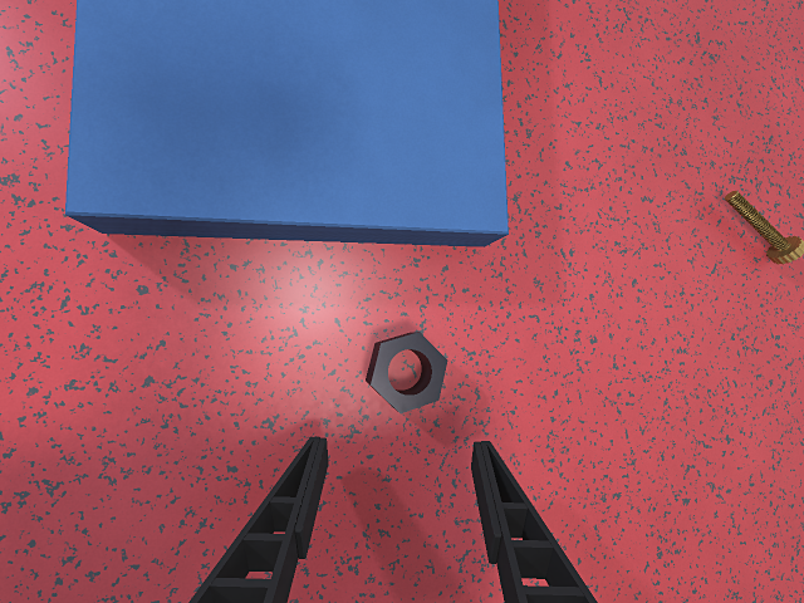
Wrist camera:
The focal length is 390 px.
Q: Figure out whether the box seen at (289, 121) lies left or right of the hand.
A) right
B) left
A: B) left
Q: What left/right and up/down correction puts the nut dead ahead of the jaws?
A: right 1.0 cm, then up 1.7 cm
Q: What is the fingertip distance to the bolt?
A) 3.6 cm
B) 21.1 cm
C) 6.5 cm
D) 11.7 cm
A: B) 21.1 cm
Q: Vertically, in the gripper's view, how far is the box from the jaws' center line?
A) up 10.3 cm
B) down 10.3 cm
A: A) up 10.3 cm
